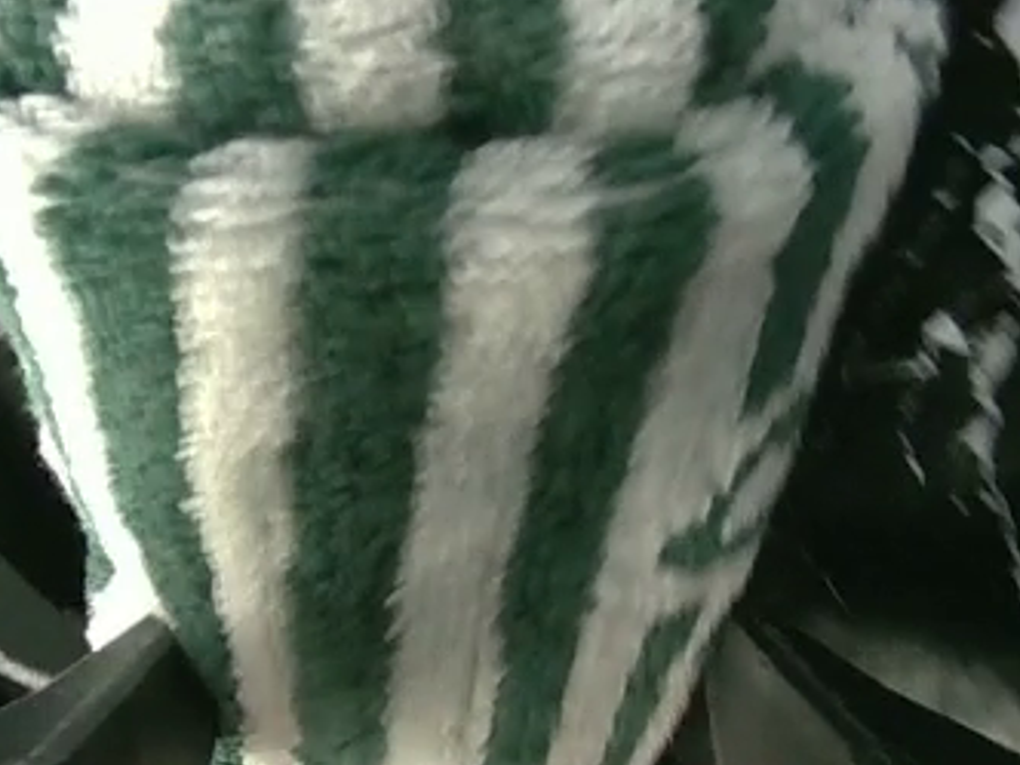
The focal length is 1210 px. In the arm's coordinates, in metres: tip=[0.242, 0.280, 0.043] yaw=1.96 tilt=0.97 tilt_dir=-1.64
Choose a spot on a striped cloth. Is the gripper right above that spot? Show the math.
Striped cloth: at (413, 149)
Going straight down, the gripper lands at: (462, 624)
Offset right in the picture ≈ 0.027 m, ignoring height (the point only appears left of the landing spot because of the viewpoint)
Offset up in the picture ≈ 0.068 m
Picture right, in the arm's axes = (cos(yaw), sin(yaw)) = (cos(1.96), sin(1.96)) = (-0.379, 0.925)
Picture up, in the arm's axes = (-sin(yaw), cos(yaw)) = (-0.925, -0.379)
Move = offset right · picture right + offset up · picture up = 0.027 · (-0.379, 0.925) + 0.068 · (-0.925, -0.379) = (-0.073, -0.001) m
Goal = tip + move = (0.242, 0.280) + (-0.073, -0.001) = (0.169, 0.279) m
Length of the move = √((-0.073)² + (-0.001)²) = 0.073 m
Lined up (within 0.02 m)? 0.073 ≥ 0.02, so no
